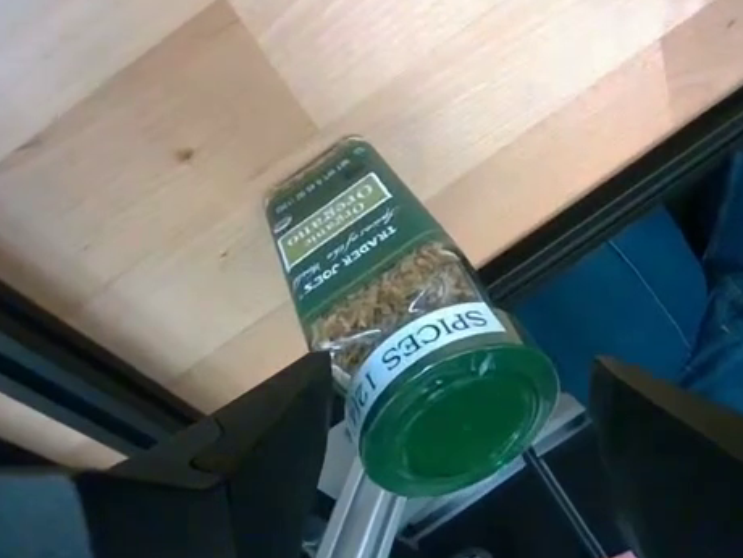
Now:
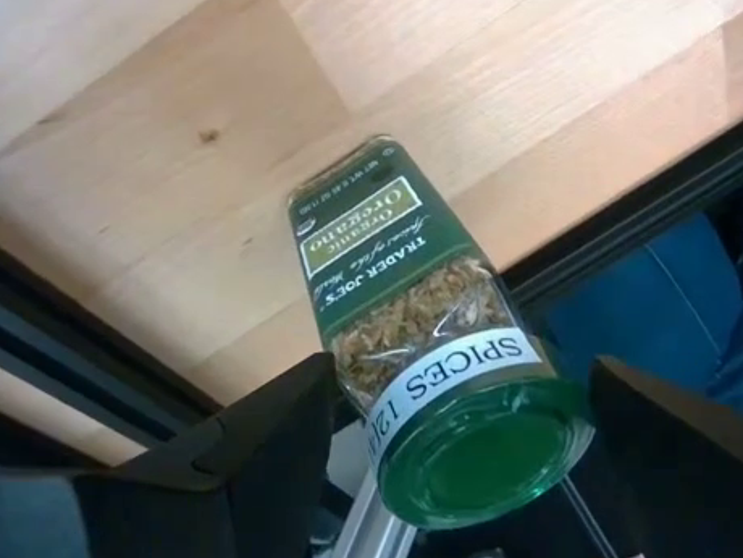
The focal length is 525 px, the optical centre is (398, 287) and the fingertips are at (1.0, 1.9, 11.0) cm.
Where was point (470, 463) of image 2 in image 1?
[444, 429]
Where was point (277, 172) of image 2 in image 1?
[251, 185]
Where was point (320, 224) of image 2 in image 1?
[296, 220]
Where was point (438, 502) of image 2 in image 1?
[416, 469]
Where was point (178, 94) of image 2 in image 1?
[153, 117]
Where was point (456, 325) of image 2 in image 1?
[427, 303]
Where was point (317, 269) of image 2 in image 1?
[295, 261]
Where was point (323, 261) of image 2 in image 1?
[301, 254]
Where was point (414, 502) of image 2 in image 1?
[394, 470]
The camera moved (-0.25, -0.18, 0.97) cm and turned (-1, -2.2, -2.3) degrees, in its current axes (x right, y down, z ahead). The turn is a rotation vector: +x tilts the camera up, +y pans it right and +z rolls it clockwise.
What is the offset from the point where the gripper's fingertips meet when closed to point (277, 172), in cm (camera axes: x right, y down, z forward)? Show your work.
Same point in image 1: (251, 185)
Lens distortion: small
Without the rotation = (251, 185) rotated by (1, 2.2, 2.3) degrees = (276, 171)
Disparity in x = 276 - 277 = -1 px, too small to triangulate
Depth by eye ≈ 16.9 cm
Right of the camera = (x - centre x) * depth / focal length = (277 - 398) * 16.9 / 525 = -3.9 cm
Down from the camera = (y - centre y) * depth / focal length = (172 - 287) * 16.9 / 525 = -3.7 cm
Offset = (right, down, depth) - fingertips = (-3.9, -3.7, 16.9) - (1.0, 1.9, 11.0) = (-4.9, -5.6, 5.9) cm
Would the fingertips close on that exact spot? no
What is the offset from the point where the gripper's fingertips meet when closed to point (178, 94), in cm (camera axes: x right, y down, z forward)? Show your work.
Same point in image 1: (153, 117)
Lens distortion: small
Without the rotation = (153, 117) rotated by (1, 2.2, 2.3) degrees = (183, 101)
Disparity in y = 101 - 94 = 7 px, too small to triangulate
Depth by eye ≈ 14.7 cm
Right of the camera = (x - centre x) * depth / focal length = (178 - 398) * 14.7 / 525 = -6.2 cm
Down from the camera = (y - centre y) * depth / focal length = (94 - 287) * 14.7 / 525 = -5.4 cm
Offset = (right, down, depth) - fingertips = (-6.2, -5.4, 14.7) - (1.0, 1.9, 11.0) = (-7.2, -7.3, 3.7) cm
Would the fingertips close on that exact spot? no
